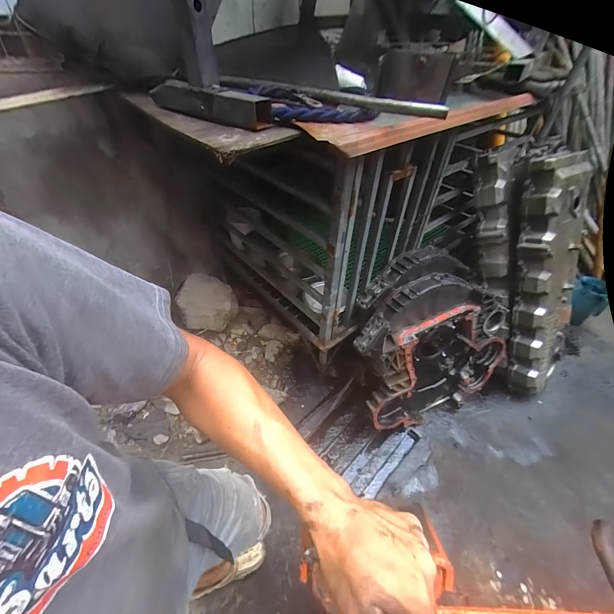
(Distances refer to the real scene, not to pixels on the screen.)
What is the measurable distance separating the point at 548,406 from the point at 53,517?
184.4 cm

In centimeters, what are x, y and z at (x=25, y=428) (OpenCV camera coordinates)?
(-15.1, 6.5, 15.5)

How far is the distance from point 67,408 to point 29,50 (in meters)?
1.255

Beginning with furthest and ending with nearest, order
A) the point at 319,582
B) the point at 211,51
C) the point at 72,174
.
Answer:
the point at 72,174 > the point at 211,51 > the point at 319,582

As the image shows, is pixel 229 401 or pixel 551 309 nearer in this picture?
pixel 229 401

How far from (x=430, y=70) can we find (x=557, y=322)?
3.697 ft

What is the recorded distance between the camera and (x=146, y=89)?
2.443 feet

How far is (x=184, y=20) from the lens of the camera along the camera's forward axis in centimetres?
56.2

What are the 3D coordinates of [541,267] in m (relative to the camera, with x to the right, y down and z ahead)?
(0.920, -0.153, 1.132)

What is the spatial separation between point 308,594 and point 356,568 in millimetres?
981

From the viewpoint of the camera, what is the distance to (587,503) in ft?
3.630

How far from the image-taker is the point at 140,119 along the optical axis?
1.158 m

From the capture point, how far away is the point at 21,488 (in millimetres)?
149

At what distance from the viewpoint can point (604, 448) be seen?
1.249m

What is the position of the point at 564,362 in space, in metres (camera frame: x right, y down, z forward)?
(1.404, 0.302, 1.572)

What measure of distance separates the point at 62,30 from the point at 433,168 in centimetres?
115.1

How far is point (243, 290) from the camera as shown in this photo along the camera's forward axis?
1753 millimetres

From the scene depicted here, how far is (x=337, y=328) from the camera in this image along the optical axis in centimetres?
127.4

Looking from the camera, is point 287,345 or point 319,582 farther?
point 287,345

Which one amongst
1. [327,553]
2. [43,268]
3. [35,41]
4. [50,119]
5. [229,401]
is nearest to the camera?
[43,268]

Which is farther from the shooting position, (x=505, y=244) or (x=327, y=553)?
(x=505, y=244)

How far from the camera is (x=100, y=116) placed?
1.125m

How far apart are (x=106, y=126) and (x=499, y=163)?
1570 millimetres
